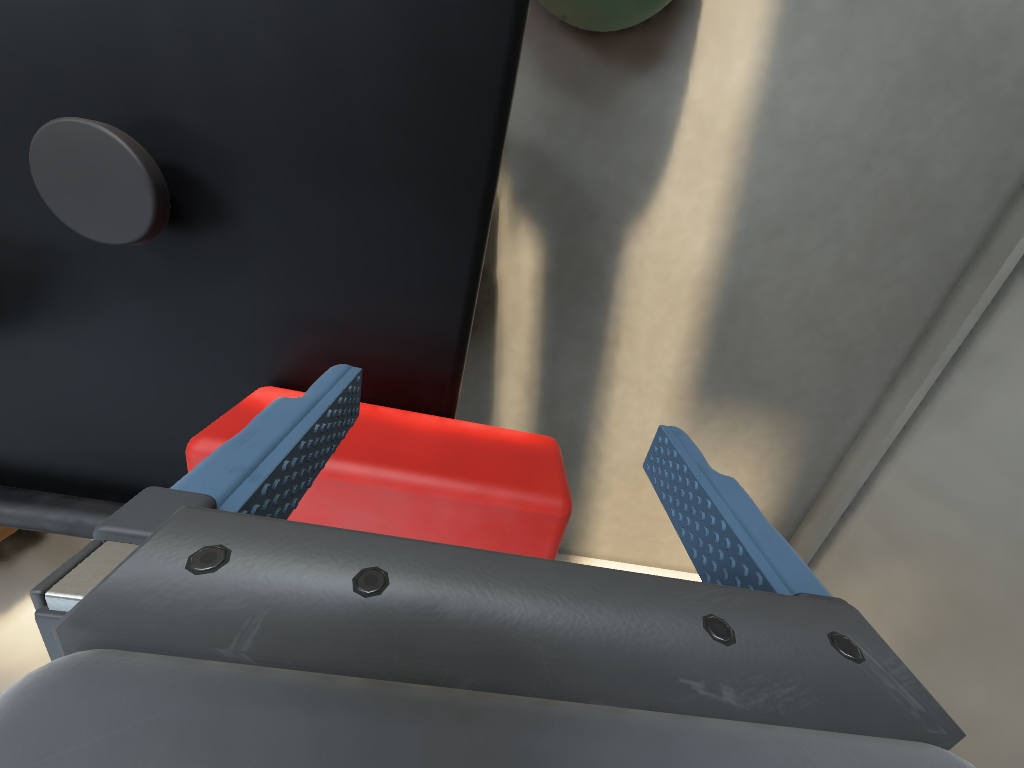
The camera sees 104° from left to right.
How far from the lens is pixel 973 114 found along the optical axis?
1160 millimetres

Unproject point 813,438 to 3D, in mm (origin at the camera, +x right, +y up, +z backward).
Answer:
(1196, -216, -1599)

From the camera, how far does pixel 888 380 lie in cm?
150.0

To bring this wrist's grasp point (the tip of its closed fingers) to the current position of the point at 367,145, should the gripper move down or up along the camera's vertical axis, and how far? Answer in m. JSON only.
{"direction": "up", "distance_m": 0.245}

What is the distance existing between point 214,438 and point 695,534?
42.1 centimetres

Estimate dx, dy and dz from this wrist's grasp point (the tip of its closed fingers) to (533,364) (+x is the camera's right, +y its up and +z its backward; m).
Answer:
(0.078, 0.084, -1.301)

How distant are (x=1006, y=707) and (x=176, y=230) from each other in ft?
6.969

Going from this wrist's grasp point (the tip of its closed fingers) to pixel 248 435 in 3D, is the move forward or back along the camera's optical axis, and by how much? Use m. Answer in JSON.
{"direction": "back", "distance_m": 0.056}

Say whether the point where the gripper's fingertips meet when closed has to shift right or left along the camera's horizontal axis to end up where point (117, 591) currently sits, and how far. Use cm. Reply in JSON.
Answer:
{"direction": "left", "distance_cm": 4.5}

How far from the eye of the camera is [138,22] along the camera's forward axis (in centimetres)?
35.2

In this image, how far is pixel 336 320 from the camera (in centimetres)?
46.2

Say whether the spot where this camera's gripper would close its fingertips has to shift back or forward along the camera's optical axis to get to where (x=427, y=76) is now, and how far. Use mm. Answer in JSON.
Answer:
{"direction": "forward", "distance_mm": 218}

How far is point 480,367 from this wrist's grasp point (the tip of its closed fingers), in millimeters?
1309

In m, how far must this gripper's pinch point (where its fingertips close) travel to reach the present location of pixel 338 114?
0.389

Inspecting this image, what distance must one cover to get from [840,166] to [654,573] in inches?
66.02

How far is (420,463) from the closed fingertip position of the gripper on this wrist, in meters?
0.280

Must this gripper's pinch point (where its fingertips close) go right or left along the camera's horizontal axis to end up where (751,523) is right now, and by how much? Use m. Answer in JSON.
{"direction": "right", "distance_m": 0.063}

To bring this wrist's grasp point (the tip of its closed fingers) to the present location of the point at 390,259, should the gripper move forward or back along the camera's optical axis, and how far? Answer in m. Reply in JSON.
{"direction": "forward", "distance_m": 0.283}

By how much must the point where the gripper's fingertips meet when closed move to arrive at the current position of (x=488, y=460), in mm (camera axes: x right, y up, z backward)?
(-25, -70, -285)

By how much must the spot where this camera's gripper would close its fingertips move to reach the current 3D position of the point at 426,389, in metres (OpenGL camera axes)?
(-0.105, 0.007, -0.347)
